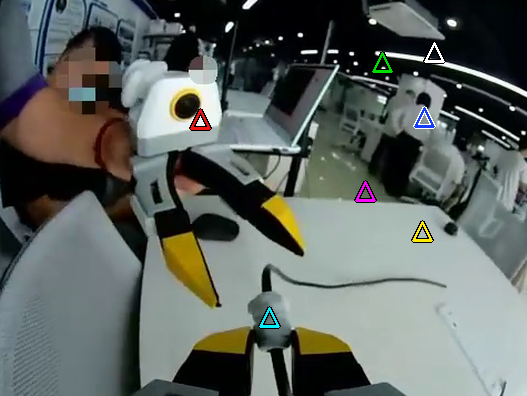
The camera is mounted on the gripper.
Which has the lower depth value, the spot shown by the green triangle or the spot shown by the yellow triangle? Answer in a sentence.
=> In this photo, of the spot shown by the green triangle and the spot shown by the yellow triangle, the one closer to the camera is the spot shown by the yellow triangle.
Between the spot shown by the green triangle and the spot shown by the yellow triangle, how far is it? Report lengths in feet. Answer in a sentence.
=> The real-world distance between the spot shown by the yellow triangle and the spot shown by the green triangle is approximately 16.1 ft.
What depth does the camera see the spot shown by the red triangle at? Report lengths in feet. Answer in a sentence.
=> In camera coordinates, the spot shown by the red triangle has a depth of 0.6 ft.
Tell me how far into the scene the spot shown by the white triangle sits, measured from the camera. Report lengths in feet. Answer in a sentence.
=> The spot shown by the white triangle appears at a camera distance of 8.9 ft.
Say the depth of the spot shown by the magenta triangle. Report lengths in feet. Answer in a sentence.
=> The estimated depth of the spot shown by the magenta triangle from the camera is 9.5 ft.
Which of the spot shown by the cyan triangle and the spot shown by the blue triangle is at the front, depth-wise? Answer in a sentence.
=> For the spot shown by the cyan triangle versus the spot shown by the blue triangle, closer to the camera is the spot shown by the cyan triangle.
